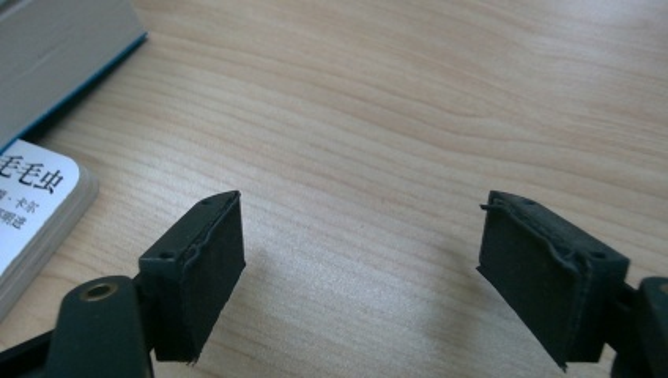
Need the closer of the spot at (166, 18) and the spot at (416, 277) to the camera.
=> the spot at (416, 277)
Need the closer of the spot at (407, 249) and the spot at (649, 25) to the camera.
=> the spot at (407, 249)
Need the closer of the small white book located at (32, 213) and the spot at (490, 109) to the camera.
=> the small white book located at (32, 213)
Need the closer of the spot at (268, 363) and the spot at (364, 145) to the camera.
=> the spot at (268, 363)
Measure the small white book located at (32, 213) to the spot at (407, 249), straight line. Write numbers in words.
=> twelve centimetres
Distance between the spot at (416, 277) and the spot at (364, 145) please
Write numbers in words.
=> five centimetres
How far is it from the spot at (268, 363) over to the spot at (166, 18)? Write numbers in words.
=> sixteen centimetres
